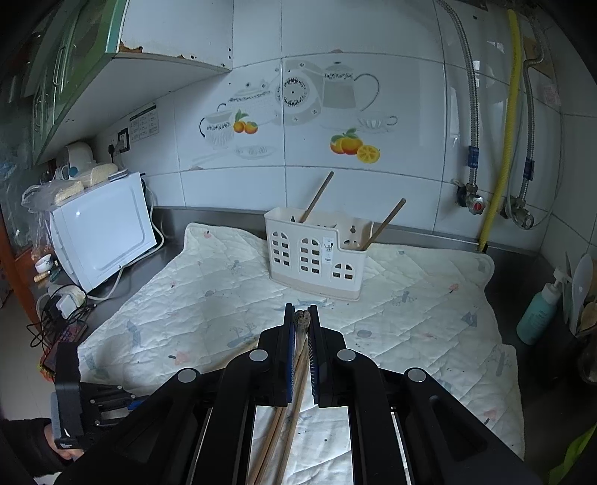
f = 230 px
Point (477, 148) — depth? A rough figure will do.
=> about 286 mm
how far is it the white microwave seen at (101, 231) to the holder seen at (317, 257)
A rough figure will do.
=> about 561 mm
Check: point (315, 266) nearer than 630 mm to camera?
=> yes
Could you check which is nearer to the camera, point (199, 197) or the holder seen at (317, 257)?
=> the holder seen at (317, 257)
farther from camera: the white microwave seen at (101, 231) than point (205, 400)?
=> yes
